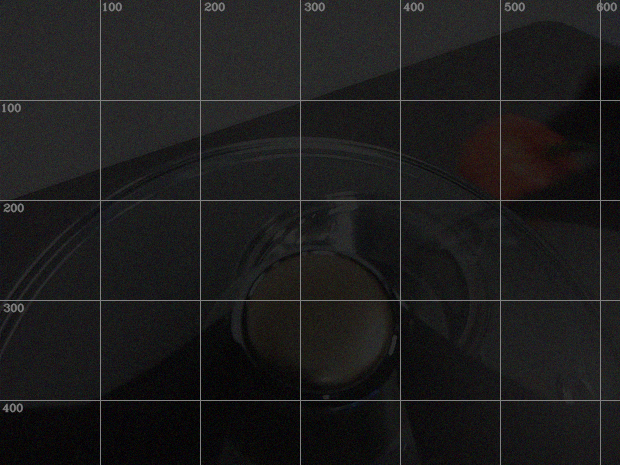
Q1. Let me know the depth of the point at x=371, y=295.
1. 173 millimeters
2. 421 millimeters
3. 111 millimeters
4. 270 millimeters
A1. 3

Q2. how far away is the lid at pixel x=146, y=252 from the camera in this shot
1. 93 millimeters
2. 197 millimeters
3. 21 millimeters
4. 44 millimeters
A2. 2

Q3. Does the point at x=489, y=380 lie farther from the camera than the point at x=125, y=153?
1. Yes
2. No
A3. 2

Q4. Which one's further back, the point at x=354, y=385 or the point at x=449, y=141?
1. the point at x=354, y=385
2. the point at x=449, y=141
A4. 2

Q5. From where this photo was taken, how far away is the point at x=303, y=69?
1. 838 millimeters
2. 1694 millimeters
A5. 1

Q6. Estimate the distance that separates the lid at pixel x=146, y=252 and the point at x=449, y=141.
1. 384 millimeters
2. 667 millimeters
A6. 2

